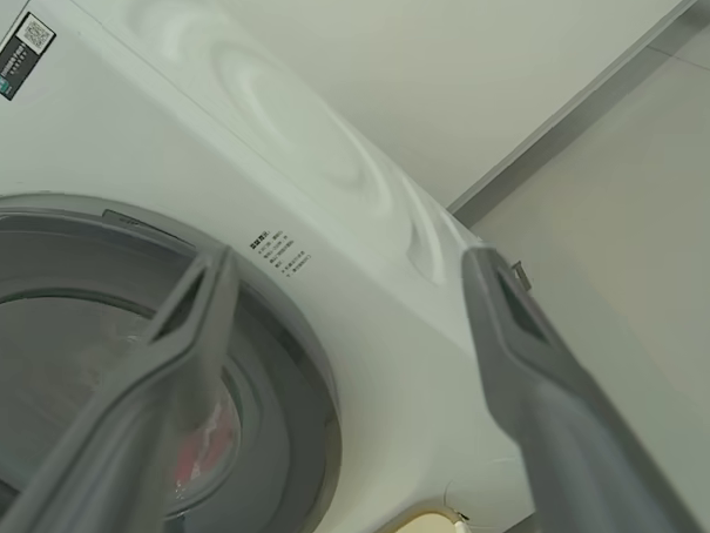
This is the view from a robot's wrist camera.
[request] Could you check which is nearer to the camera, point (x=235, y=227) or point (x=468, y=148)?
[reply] point (x=235, y=227)
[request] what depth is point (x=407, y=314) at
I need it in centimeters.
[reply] 44.8 centimeters
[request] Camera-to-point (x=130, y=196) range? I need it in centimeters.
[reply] 39.1 centimeters
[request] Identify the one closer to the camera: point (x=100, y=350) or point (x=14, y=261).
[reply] point (x=14, y=261)
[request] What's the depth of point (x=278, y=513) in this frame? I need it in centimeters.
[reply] 51.6 centimeters
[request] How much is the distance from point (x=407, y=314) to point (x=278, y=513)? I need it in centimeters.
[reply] 21.6 centimeters
